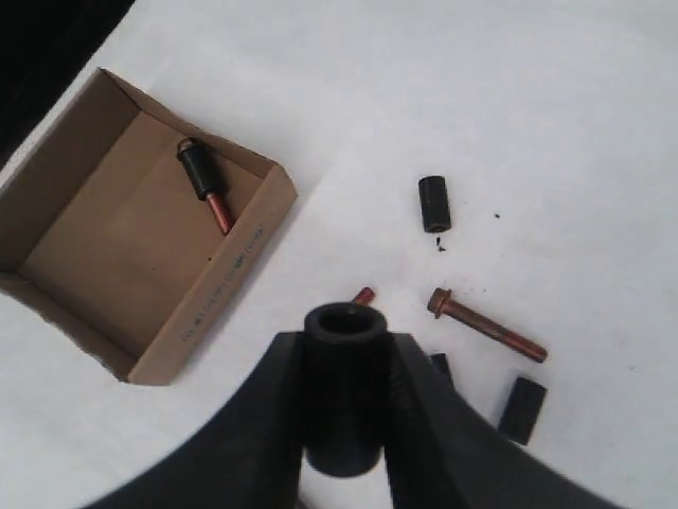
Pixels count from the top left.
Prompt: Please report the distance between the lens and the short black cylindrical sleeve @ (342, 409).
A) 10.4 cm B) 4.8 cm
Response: A) 10.4 cm

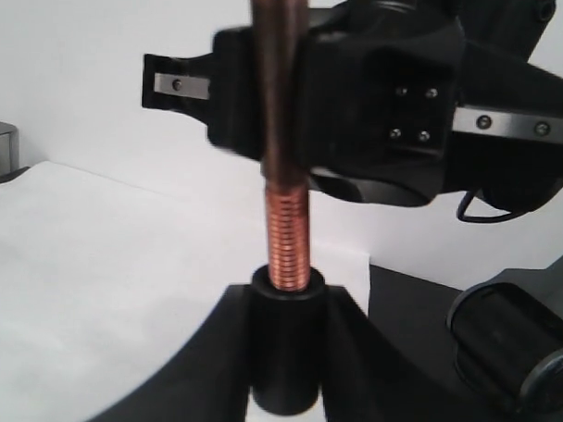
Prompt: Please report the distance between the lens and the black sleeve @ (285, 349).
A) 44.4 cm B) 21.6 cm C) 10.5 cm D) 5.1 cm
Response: C) 10.5 cm

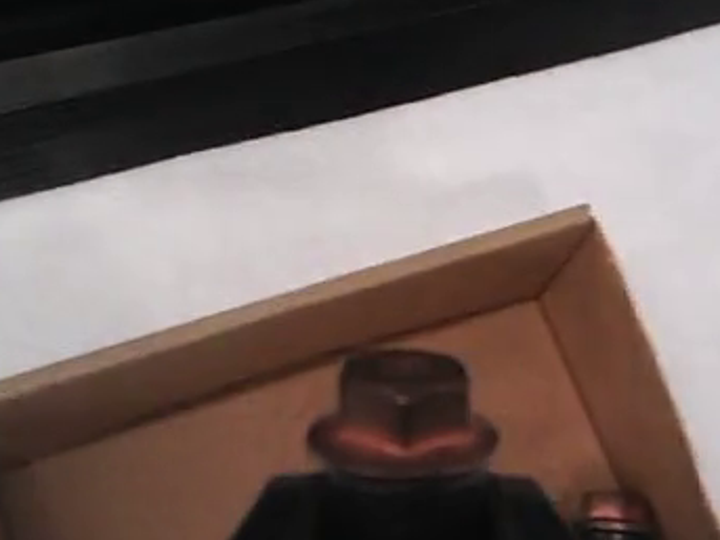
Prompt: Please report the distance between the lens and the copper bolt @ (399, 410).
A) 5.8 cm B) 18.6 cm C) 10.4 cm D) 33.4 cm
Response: C) 10.4 cm

